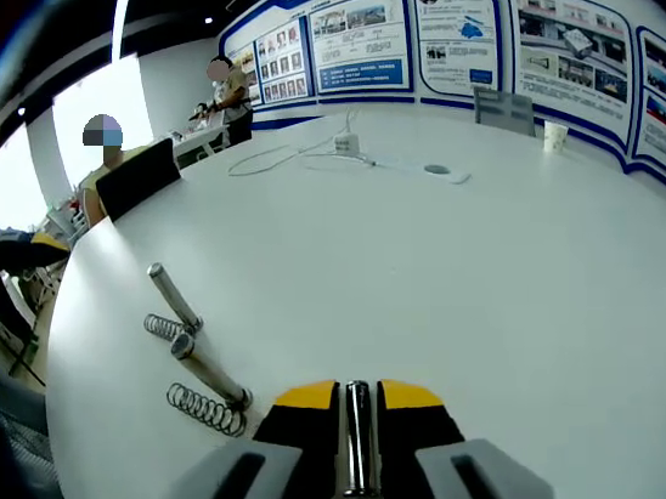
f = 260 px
- Depth reading at the paper cup at (557, 135)? Round it.
- The depth is 0.41 m.
- How far apart, point to point, are the surface at (509, 88) and the paper cup at (557, 135)? Round it.
- roughly 1.41 m
- Report the depth value at the surface at (509, 88). Round it.
- Its depth is about 1.25 m.
- Would you say the surface at (152, 323) sits under 0.3 m away from the camera?
- Yes
- Could you figure out which of the surface at (353, 472) and the surface at (361, 83) is farther away?
- I'd go with the surface at (361, 83).
- What's the depth of the surface at (543, 237) in this frame? Round it.
- 0.19 m or so.
- Is the surface at (423, 97) or is the surface at (429, 393) the farther one from the camera?
- That would be the surface at (423, 97).
